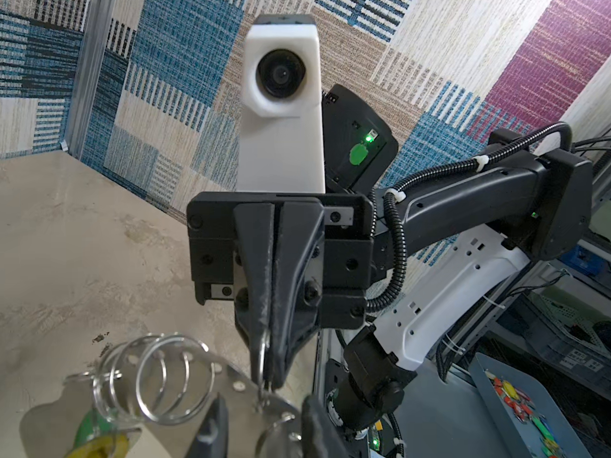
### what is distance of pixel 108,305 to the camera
~18 inches

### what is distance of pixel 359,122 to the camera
~9 inches

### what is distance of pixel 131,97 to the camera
~28 inches

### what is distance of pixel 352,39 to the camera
~25 inches

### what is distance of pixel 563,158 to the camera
~14 inches

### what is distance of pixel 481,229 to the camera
~16 inches

